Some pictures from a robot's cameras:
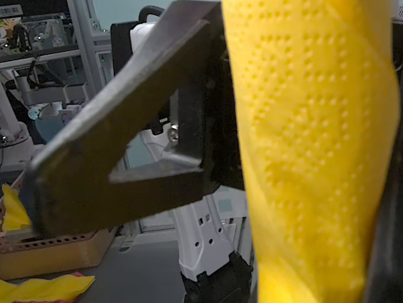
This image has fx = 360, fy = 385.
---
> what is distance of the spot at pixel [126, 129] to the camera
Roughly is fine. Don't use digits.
Four inches.
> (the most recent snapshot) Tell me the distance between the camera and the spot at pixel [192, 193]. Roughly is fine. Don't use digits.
Five inches.
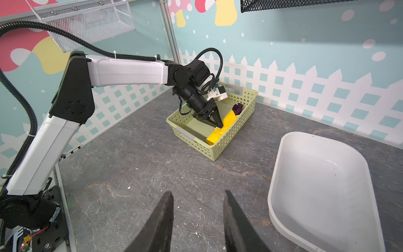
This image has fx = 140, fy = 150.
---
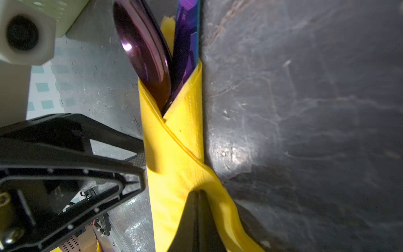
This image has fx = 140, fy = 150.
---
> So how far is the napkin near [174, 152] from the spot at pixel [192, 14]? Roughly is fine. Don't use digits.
Three inches.
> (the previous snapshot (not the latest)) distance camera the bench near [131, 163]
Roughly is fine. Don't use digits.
Nineteen inches.
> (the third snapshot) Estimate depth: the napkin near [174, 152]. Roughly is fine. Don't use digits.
Three inches.
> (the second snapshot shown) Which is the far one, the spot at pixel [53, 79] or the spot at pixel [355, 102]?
The spot at pixel [53, 79].
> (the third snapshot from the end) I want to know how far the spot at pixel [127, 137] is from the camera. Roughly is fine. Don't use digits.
Four inches.
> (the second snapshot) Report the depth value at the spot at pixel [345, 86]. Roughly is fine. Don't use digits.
Sixteen inches.
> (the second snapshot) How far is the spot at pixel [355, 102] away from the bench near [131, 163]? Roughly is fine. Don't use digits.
Twenty-nine inches.
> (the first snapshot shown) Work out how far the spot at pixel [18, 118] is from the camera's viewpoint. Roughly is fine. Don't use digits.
Fifty-five inches.
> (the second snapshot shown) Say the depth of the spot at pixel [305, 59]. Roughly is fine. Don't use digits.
Eighteen inches.
